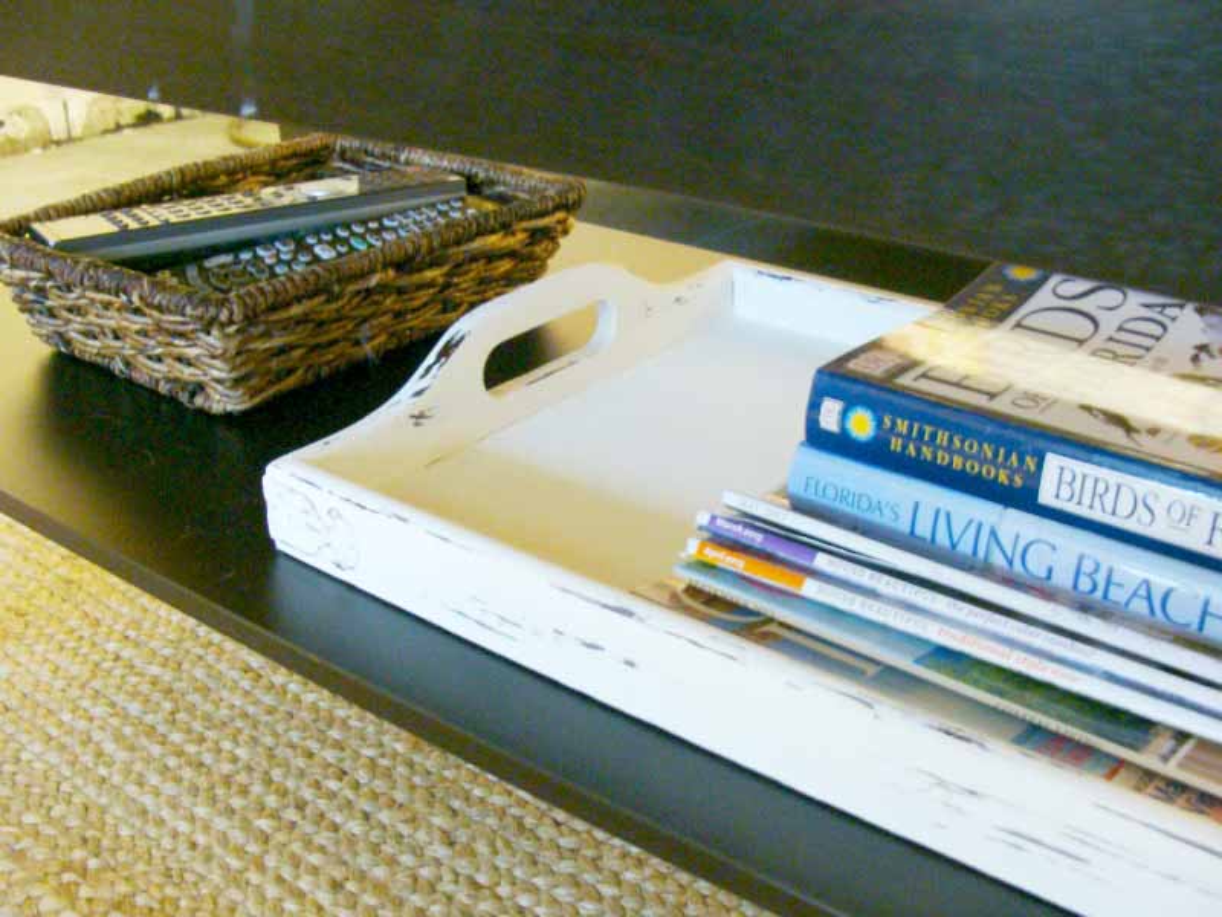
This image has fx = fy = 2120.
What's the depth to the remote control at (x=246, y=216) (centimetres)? 92.2 centimetres
